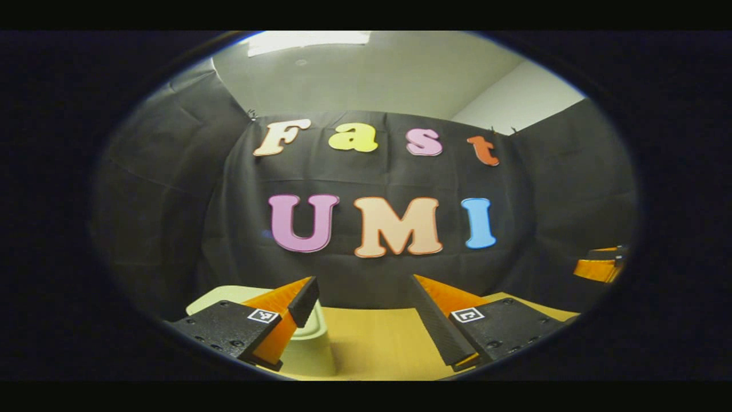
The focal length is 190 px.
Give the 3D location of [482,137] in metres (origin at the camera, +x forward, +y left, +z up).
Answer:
(0.802, -0.673, 0.460)

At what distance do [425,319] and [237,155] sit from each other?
112.8cm

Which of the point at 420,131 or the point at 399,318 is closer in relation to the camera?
the point at 399,318

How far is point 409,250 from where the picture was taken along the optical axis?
0.67 metres

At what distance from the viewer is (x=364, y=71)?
4.276 feet

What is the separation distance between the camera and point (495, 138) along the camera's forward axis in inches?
31.37

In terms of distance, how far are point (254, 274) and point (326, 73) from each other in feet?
6.33

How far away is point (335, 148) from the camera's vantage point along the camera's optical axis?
0.81 metres

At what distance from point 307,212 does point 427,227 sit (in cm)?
48.9

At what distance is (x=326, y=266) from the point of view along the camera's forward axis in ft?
2.23

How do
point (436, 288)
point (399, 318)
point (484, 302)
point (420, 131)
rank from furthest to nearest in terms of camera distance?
point (420, 131) → point (399, 318) → point (436, 288) → point (484, 302)

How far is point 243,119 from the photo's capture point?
864 millimetres

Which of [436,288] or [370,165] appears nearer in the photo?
[436,288]

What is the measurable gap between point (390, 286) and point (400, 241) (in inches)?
8.50

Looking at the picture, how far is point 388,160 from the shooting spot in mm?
799

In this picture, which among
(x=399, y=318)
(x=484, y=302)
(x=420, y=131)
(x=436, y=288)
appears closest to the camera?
(x=484, y=302)

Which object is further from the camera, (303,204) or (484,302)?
(303,204)

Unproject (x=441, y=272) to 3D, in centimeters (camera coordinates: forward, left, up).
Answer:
(65.7, -31.4, -30.1)

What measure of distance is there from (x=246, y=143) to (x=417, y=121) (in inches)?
39.90

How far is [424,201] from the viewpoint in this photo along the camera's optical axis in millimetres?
716

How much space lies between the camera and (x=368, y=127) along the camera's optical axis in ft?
2.85

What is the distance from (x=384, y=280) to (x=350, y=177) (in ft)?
1.65

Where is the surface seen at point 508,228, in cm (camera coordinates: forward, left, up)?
(64.5, -66.9, -10.9)
